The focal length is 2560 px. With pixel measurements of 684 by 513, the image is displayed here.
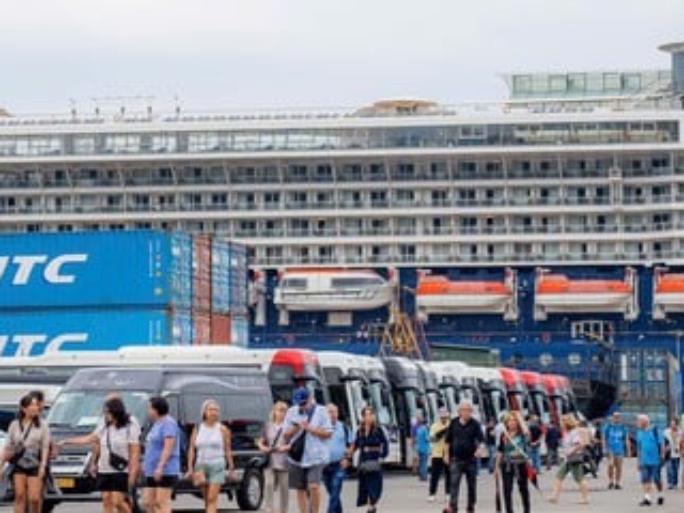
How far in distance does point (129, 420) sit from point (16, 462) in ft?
3.73

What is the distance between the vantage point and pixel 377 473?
92.2 feet

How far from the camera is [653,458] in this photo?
34558 millimetres

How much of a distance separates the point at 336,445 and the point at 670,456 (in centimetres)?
1434

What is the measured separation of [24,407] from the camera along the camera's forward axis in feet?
74.3

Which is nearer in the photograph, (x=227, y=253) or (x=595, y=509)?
(x=595, y=509)

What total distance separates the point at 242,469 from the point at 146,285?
3526cm

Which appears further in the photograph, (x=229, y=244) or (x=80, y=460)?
(x=229, y=244)

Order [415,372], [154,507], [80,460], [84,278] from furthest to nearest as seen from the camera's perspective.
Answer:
1. [84,278]
2. [415,372]
3. [80,460]
4. [154,507]

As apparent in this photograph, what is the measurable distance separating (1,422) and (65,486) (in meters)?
12.8

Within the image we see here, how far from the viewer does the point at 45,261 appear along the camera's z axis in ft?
220

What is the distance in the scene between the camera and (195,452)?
23.5 m

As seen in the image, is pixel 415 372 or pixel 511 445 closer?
pixel 511 445

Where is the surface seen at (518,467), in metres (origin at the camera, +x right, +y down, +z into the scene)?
(1.97, 2.35, 28.61)

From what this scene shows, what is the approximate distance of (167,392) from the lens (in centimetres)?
3002

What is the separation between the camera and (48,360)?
43.0 metres

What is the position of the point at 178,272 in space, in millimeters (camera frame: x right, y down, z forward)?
(-4290, 421, 67022)

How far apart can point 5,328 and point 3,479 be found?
44365 millimetres

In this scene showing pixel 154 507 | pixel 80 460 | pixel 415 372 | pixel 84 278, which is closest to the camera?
pixel 154 507

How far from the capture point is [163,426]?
22.4 m

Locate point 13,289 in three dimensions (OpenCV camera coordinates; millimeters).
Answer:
(-8632, 872, 67164)

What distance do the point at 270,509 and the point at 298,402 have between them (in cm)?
265

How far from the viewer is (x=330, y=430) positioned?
25460 millimetres
